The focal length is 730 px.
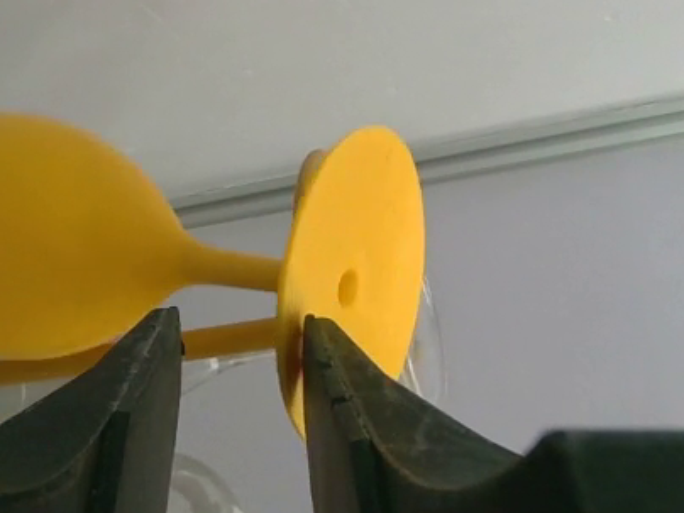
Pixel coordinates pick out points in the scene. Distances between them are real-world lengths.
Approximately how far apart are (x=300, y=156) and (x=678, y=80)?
316 millimetres

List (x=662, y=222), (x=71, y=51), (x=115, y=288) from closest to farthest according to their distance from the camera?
1. (x=115, y=288)
2. (x=71, y=51)
3. (x=662, y=222)

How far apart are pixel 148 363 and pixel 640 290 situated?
63.9 cm

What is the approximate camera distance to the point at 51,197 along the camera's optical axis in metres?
0.168

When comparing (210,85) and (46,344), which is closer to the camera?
(46,344)

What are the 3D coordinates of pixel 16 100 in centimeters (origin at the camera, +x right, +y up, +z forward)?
(-20.0, 9.5, 42.4)

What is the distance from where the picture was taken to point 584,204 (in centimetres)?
69.7

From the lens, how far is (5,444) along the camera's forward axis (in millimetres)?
78

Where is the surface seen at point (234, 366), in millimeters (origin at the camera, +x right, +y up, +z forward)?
(-111, -112, 738)

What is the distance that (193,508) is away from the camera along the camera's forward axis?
0.937 ft

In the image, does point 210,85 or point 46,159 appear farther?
point 210,85

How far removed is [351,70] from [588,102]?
0.845 ft

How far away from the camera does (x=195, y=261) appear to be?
0.174 meters

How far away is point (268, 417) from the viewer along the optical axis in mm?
726

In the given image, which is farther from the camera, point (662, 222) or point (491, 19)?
point (662, 222)

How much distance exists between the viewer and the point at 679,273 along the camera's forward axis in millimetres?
676

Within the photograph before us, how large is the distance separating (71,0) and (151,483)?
294 millimetres

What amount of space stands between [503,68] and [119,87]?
265mm

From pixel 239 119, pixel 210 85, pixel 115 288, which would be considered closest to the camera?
pixel 115 288

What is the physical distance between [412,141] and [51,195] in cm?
52.7

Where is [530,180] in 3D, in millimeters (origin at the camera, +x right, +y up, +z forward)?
(173, 71, 708)

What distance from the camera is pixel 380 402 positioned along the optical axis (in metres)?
0.098

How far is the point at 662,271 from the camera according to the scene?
0.679m
